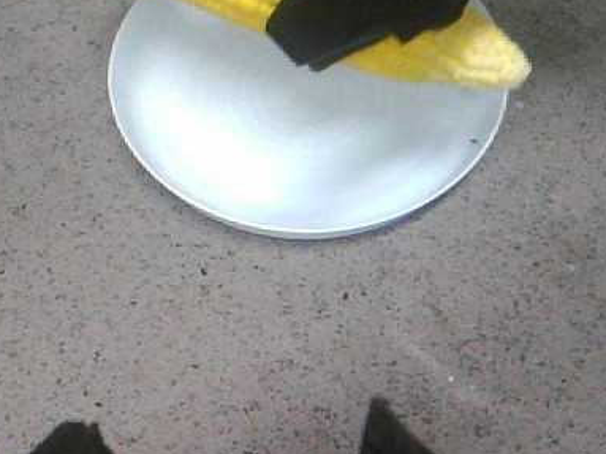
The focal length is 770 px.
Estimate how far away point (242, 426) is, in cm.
30.3
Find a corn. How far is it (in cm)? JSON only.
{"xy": [470, 54], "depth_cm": 28.5}
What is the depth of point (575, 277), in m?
0.327
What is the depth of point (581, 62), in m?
0.379
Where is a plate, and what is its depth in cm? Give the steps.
Position in the image: (284, 149)
Endpoints: (110, 84), (455, 184)
Span in the image = sqrt((455 - 110)^2 + (184 - 84)^2) = 359 px
True span ≈ 16.2 cm
Depth = focal length * true span / span in the image = 770 * 16.2 / 359 = 34.7 cm
